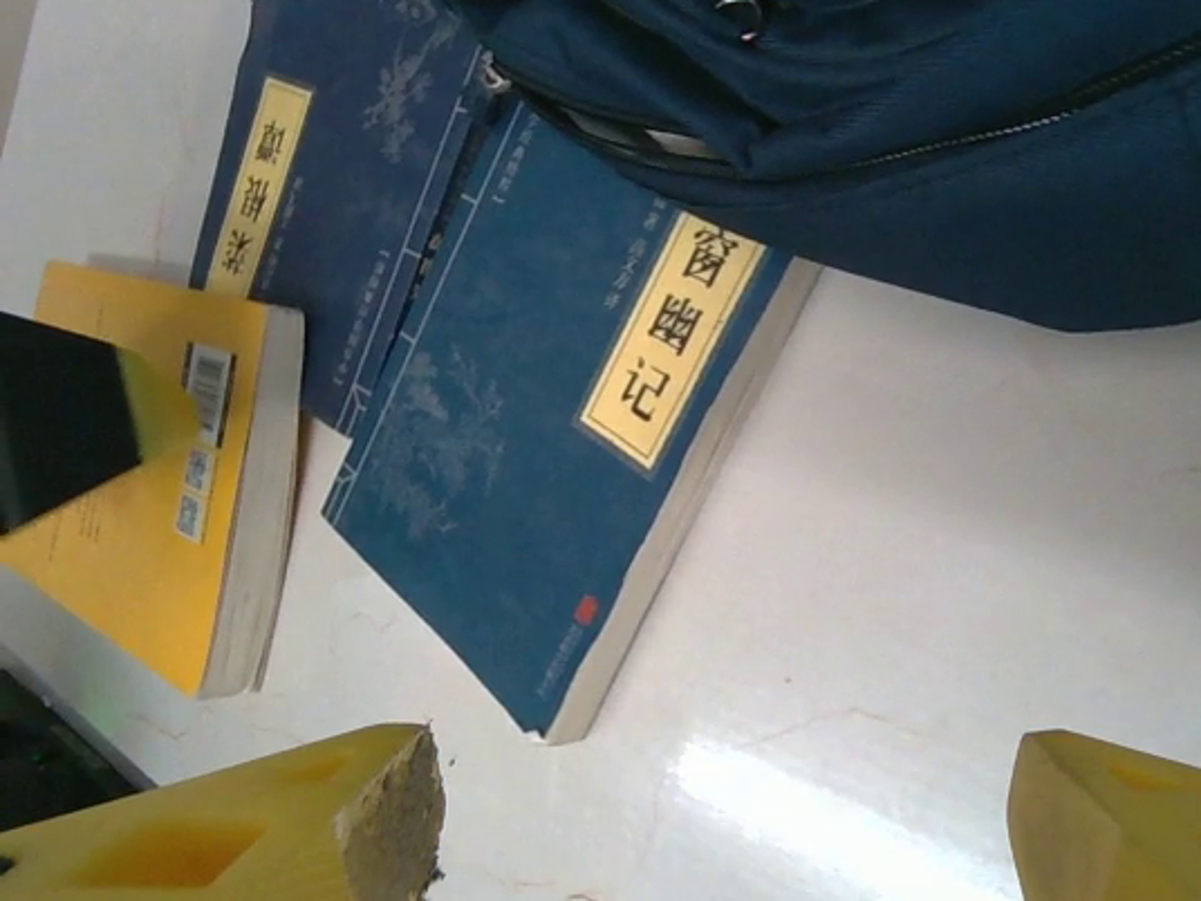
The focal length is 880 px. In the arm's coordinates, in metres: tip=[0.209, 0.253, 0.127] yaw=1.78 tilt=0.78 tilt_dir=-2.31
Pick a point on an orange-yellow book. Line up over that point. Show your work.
Orange-yellow book: pixel (157, 525)
Spot straight below the gripper: (980, 675)
Offset right in the image ≈ -0.302 m
Offset up in the image ≈ 0.040 m
Image right, in the arm's axes = (cos(yaw), sin(yaw)) = (cos(1.78), sin(1.78)) = (-0.208, 0.978)
Image up, in the arm's axes = (-sin(yaw), cos(yaw)) = (-0.978, -0.208)
Move = offset right * image right + offset up * image up = -0.302 * (-0.208, 0.978) + 0.040 * (-0.978, -0.208) = (0.024, -0.304) m
Target = tip + move = (0.209, 0.253) + (0.024, -0.304) = (0.233, -0.051) m
Distance to move = sqrt(0.024^2 + (-0.304)^2) = 0.305 m
Lined up to begin with (within 0.02 m)? 0.305 >= 0.02, so no
